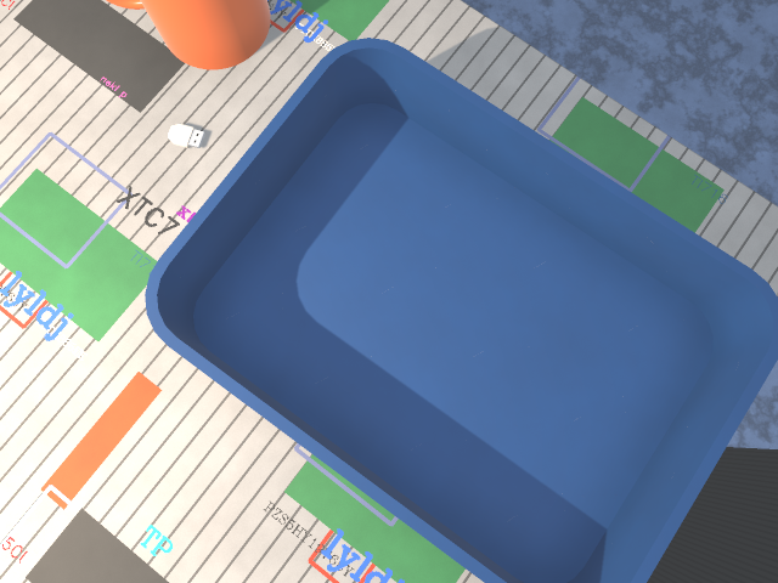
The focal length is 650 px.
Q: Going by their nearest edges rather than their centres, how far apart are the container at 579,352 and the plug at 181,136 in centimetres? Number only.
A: 7.1
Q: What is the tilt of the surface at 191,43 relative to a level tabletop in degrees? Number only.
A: 90
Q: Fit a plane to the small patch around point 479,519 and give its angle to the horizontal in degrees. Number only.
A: 0
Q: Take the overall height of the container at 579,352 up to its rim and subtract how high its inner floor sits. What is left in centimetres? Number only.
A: 7.9
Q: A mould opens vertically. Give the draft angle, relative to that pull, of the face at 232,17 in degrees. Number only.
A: 0
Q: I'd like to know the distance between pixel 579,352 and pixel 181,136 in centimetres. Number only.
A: 35.9
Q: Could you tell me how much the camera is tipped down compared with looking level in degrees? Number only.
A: 78
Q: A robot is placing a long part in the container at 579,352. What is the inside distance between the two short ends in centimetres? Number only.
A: 34.5
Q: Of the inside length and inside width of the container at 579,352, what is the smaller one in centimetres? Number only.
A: 24.4
